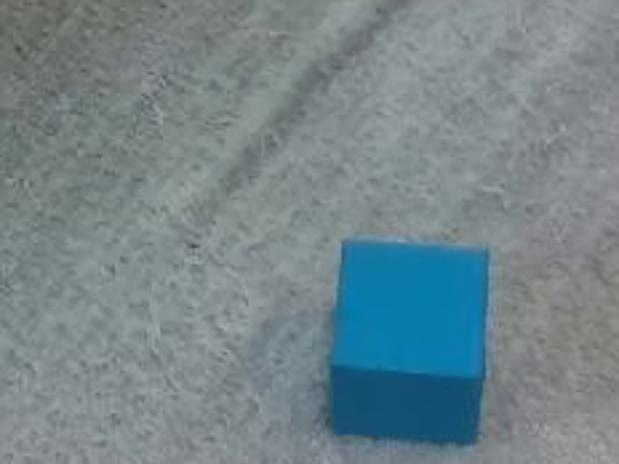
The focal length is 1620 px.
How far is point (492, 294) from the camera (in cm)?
46.9
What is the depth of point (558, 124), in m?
0.500
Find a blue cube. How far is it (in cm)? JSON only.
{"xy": [414, 297], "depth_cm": 43.0}
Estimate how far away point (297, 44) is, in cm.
53.1
